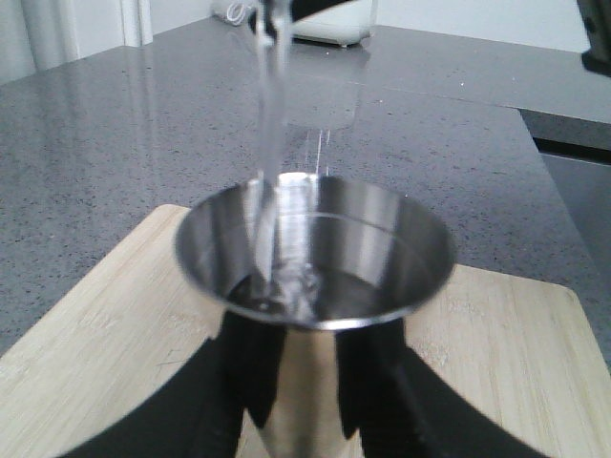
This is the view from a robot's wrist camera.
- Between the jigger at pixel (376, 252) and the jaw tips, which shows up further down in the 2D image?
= the jaw tips
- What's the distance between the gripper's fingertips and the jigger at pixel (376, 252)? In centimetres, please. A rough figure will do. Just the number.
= 3
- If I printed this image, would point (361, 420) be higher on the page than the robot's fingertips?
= no
